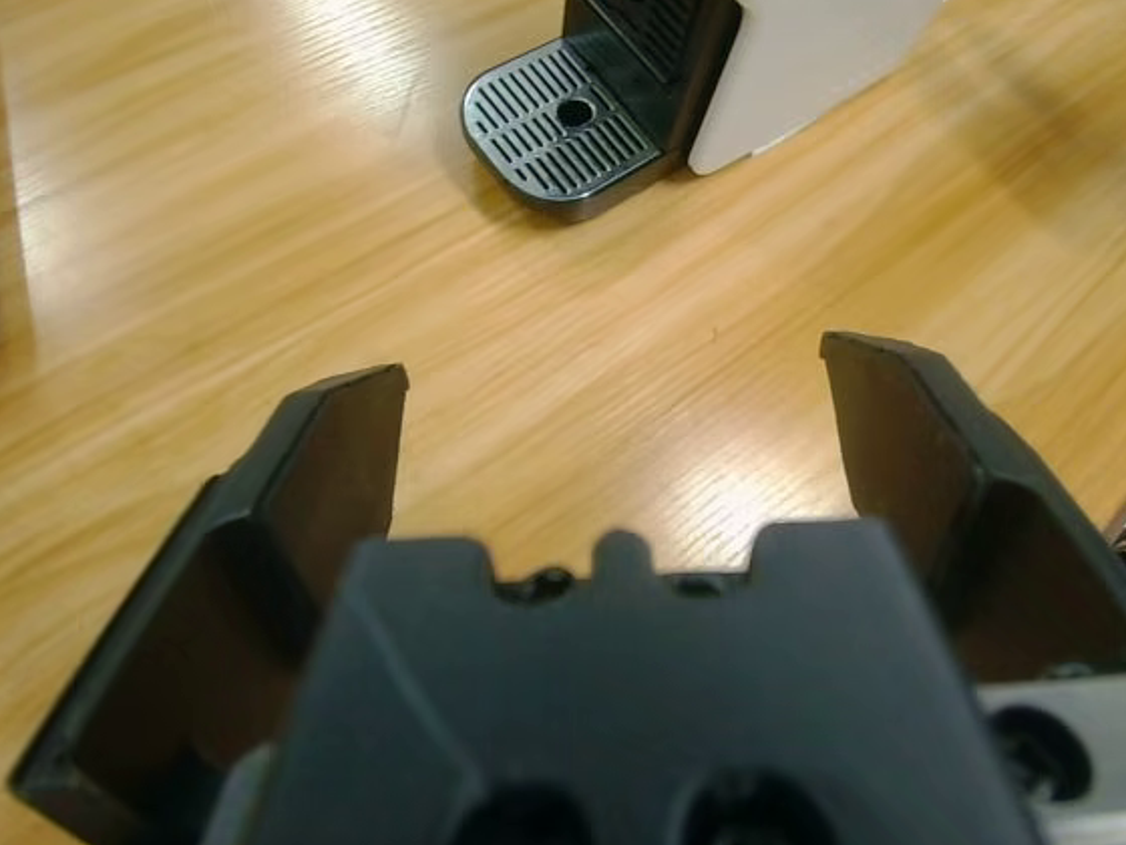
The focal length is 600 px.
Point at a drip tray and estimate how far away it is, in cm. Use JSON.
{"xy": [543, 121], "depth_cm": 28.7}
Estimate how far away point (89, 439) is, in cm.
23.4
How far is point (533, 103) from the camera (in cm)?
28.9
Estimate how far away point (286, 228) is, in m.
0.275
